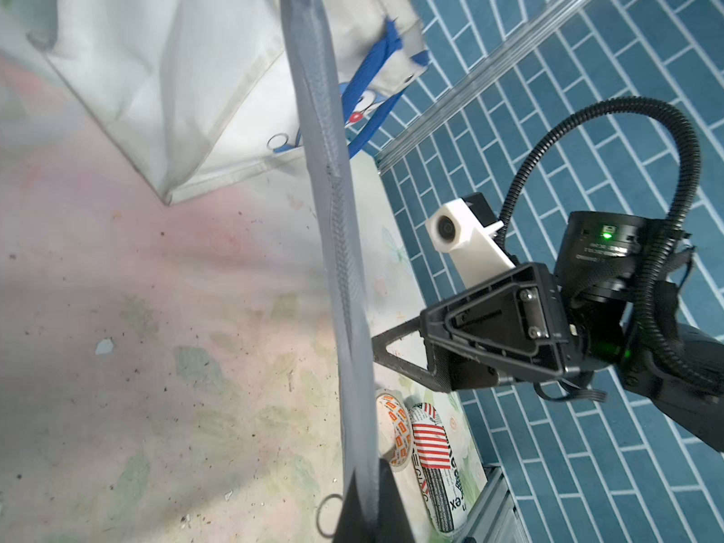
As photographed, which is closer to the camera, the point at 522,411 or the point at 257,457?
the point at 257,457

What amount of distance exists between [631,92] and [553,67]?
0.477 feet

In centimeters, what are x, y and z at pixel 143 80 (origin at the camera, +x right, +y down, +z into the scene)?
(-18.3, -14.9, 27.2)

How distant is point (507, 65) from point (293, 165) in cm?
50.4

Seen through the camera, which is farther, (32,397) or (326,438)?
(326,438)

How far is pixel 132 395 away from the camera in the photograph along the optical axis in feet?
0.709

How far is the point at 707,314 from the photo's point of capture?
43.5 centimetres

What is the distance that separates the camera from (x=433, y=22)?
0.543 metres

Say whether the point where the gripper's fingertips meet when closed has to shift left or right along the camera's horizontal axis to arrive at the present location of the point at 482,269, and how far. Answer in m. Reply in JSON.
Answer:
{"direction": "right", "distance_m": 0.089}

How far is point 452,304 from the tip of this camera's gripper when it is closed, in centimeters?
10.1

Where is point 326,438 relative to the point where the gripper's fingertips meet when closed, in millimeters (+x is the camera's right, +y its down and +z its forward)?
(-41, 112, 229)

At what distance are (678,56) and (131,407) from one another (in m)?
0.814

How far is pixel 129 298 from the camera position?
241 mm

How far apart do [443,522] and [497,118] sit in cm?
69.7

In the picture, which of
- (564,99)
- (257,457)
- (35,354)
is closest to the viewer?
(35,354)

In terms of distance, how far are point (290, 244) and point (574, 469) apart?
0.622 m

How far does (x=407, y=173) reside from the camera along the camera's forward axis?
79.4 cm

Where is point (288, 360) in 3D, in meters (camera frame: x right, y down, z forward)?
(-0.078, 0.091, 0.325)

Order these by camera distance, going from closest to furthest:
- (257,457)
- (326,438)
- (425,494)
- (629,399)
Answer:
(257,457)
(326,438)
(425,494)
(629,399)

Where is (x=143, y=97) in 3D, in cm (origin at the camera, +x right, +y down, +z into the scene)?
(-18.7, -13.9, 27.7)

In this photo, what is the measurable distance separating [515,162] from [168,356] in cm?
66.6

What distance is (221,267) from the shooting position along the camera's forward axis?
1.022 feet

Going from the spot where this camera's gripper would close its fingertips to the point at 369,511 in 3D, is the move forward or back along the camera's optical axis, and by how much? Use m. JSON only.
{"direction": "back", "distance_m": 0.026}

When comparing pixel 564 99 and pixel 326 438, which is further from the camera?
pixel 564 99

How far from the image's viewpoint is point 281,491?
26.3 cm

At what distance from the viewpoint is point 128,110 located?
0.281 metres

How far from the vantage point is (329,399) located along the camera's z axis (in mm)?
345
